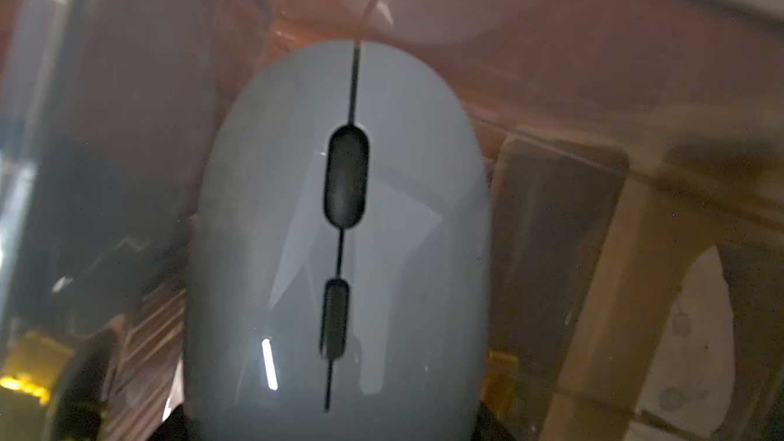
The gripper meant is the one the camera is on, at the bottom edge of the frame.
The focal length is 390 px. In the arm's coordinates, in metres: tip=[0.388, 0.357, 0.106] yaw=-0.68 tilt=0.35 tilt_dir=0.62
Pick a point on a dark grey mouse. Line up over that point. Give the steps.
Dark grey mouse: pixel (338, 251)
Where the gripper would land: (337, 427)
Error right in the image ≈ -0.002 m
Error up in the image ≈ 0.045 m
Image right, in the arm's axes = (cos(yaw), sin(yaw)) = (cos(-0.68), sin(-0.68)) = (0.778, -0.629)
Image up, in the arm's axes = (-sin(yaw), cos(yaw)) = (0.629, 0.778)
Move = error right · image right + error up · image up = -0.002 · (0.778, -0.629) + 0.045 · (0.629, 0.778) = (0.027, 0.036) m
Target = tip + move = (0.388, 0.357) + (0.027, 0.036) = (0.415, 0.393) m
Length of the move = √(0.027² + 0.036²) = 0.045 m
Lined up already (within 0.02 m)? 0.045 ≥ 0.02, so no
